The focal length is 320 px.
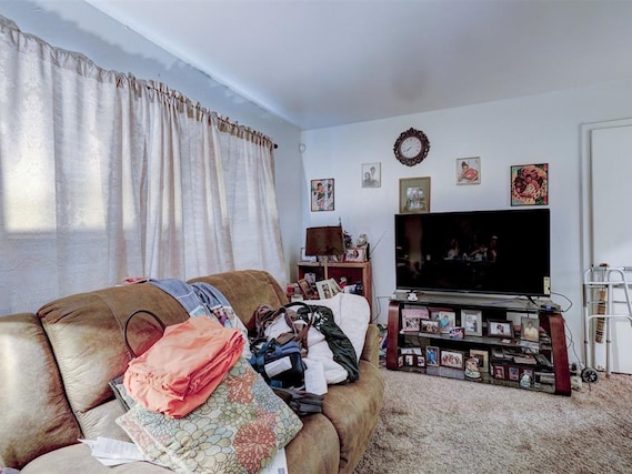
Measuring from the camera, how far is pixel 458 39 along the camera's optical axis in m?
1.92

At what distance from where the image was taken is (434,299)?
276 cm

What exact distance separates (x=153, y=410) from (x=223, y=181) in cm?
173

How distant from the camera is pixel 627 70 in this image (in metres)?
2.30

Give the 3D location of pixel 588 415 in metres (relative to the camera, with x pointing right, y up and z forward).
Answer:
(1.73, -1.13, 1.92)

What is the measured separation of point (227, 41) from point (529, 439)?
116 inches

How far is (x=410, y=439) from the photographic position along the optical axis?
176 cm

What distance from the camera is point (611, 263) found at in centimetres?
248

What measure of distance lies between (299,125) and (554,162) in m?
2.51

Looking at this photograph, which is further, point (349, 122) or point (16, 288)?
point (349, 122)

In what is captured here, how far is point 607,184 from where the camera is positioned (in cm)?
248

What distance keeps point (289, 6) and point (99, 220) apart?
1455 millimetres

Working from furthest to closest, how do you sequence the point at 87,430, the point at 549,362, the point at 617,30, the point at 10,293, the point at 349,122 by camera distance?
the point at 349,122, the point at 549,362, the point at 617,30, the point at 10,293, the point at 87,430

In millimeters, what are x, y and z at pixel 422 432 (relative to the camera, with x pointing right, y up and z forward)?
(628, -1145, 1821)

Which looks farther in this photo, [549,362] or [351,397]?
[549,362]

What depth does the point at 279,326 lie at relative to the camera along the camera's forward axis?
1.71 m

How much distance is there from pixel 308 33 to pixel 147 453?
211 cm

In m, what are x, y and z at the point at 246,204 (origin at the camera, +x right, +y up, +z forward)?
(-0.58, 0.27, 2.66)

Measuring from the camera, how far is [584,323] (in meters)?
2.51

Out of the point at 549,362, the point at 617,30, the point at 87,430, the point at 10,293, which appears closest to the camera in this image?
the point at 87,430

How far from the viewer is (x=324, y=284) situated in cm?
288

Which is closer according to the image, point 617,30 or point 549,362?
point 617,30

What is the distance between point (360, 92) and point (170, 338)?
7.82ft
